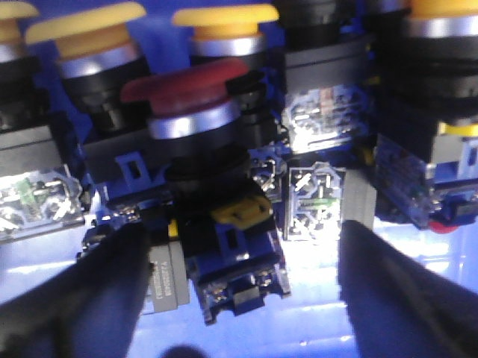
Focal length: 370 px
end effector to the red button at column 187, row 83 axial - 7 millimeters.
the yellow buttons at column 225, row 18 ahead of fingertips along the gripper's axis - 31 millimeters.
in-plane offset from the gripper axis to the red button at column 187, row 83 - 14 millimeters left; 57 millimeters up.
